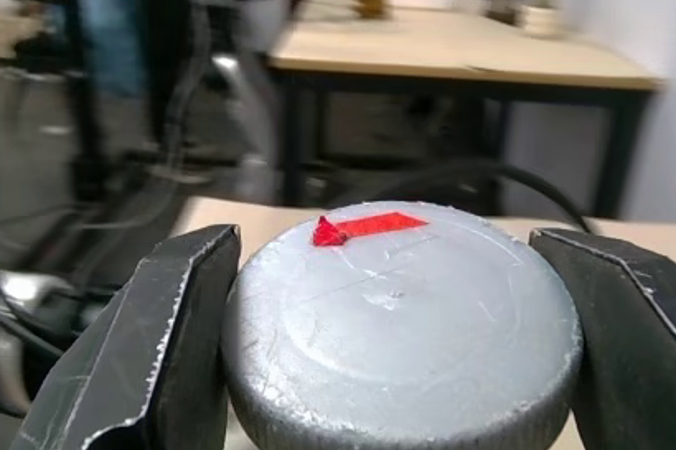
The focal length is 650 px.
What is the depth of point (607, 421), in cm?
7.8
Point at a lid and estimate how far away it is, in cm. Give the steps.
Location: (399, 346)
Opposite edges: (223, 352), (577, 352)
Size in pixels = 577 − 223 = 354 px
Real size ≈ 4.4 cm
Distance from the camera = focal length × real size / size in pixels = 650 × 4.4 / 354 = 8.1 cm
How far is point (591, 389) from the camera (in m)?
0.083
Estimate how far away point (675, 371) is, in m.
0.066
